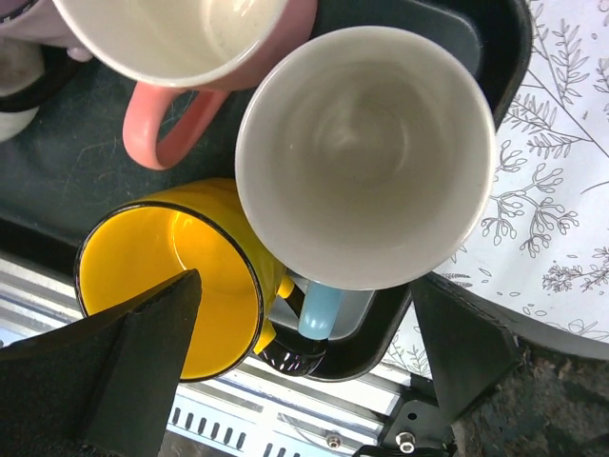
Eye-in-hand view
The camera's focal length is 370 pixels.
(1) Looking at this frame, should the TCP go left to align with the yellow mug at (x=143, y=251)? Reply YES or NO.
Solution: YES
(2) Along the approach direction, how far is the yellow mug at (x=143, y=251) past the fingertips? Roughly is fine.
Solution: Still 0.04 metres.
